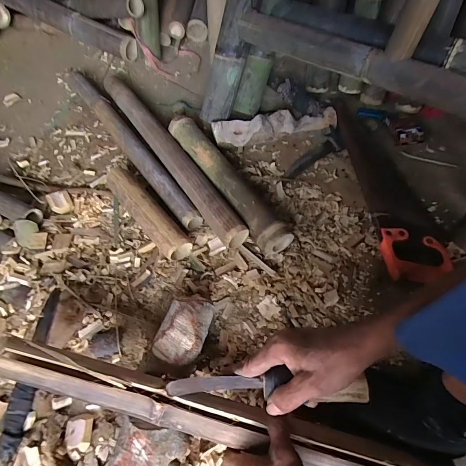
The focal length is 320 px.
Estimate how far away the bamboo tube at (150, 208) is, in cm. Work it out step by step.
Edge pixels: (109, 171), (185, 257)
True span parallel to the image plane ≈ 24.2 cm
Apparent span = √((185 − 109)² + (257 − 171)²) = 115 px
Distance = focal length × true span ÷ apparent span = 320 × 24.2 ÷ 115 = 67.3 cm
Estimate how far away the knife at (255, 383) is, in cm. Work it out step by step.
Edge pixels: (167, 383), (368, 388)
True span parallel to the image plane ≈ 23.0 cm
Apparent span = √((368 − 167)² + (388 − 383)²) = 201 px
Distance = focal length × true span ÷ apparent span = 320 × 23.0 ÷ 201 = 36.6 cm
